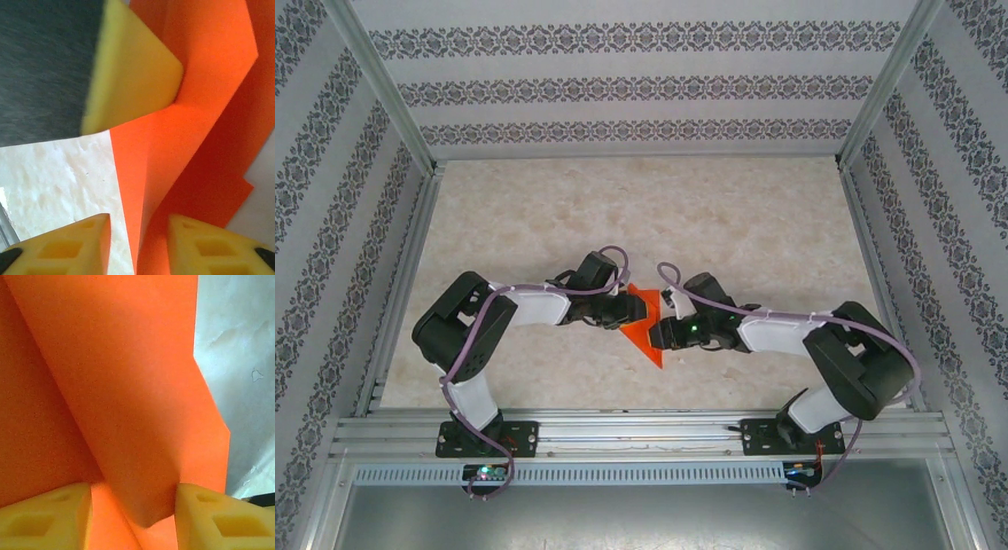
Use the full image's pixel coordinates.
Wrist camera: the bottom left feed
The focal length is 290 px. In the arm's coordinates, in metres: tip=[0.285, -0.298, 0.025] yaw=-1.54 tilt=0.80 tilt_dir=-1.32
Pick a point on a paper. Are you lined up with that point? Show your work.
Paper: at (84, 359)
Where the gripper would land if lowered straight down: (132, 497)
Error right in the image ≈ -0.014 m
Error up in the image ≈ 0.046 m
Image right, in the arm's axes = (cos(yaw), sin(yaw)) = (cos(-1.54), sin(-1.54)) = (0.031, -1.000)
Image up, in the arm's axes = (-sin(yaw), cos(yaw)) = (1.000, 0.031)
Move = error right * image right + error up * image up = -0.014 * (0.031, -1.000) + 0.046 * (1.000, 0.031) = (0.046, 0.015) m
Target = tip + move = (0.285, -0.298) + (0.046, 0.015) = (0.331, -0.283) m
Length of the move = sqrt(0.046^2 + 0.015^2) = 0.048 m
Lined up (within 0.02 m)? 0.048 >= 0.02, so no
